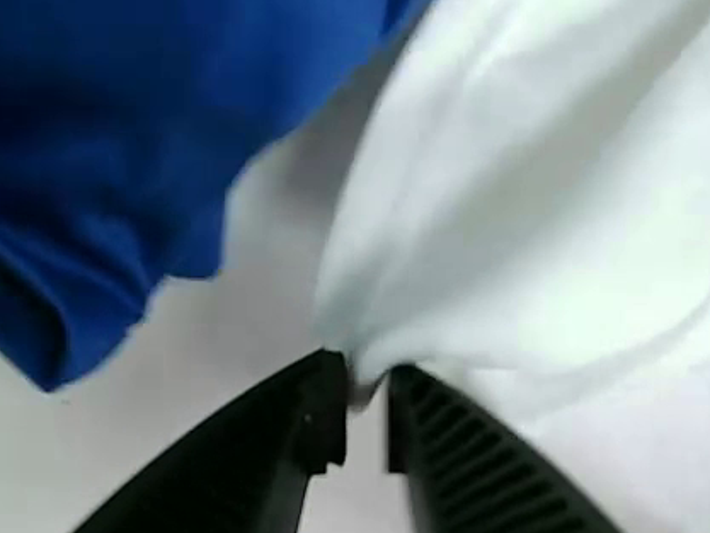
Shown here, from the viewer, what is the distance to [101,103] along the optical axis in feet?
0.49

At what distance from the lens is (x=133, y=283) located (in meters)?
0.18

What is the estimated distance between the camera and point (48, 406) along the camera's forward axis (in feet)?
0.73

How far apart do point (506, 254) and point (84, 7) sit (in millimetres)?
94

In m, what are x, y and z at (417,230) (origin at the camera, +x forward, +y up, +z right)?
(0.158, 0.007, 0.013)

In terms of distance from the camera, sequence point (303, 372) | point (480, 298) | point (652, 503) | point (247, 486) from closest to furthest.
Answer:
point (247, 486) < point (303, 372) < point (480, 298) < point (652, 503)

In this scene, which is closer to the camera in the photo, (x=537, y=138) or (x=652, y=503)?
(x=537, y=138)

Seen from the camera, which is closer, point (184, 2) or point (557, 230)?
point (184, 2)

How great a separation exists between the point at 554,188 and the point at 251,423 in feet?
0.28

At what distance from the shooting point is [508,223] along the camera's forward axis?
0.16 metres

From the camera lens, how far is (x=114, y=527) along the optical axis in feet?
0.30

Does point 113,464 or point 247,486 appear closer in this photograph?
point 247,486

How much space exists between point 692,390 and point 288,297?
105mm

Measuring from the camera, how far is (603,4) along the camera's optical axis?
15.8 centimetres

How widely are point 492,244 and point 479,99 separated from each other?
0.100 feet

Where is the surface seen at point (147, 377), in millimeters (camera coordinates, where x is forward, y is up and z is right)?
(214, -30, -57)

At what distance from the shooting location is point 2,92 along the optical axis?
0.535ft

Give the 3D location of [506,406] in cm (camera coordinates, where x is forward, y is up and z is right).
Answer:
(17.9, -3.3, 3.5)

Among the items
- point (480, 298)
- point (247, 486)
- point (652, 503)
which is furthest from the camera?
point (652, 503)

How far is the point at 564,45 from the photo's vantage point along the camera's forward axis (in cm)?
16.0

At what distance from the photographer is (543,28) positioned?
0.16 m

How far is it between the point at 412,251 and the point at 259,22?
5.4 cm

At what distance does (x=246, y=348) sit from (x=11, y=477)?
8.6 cm
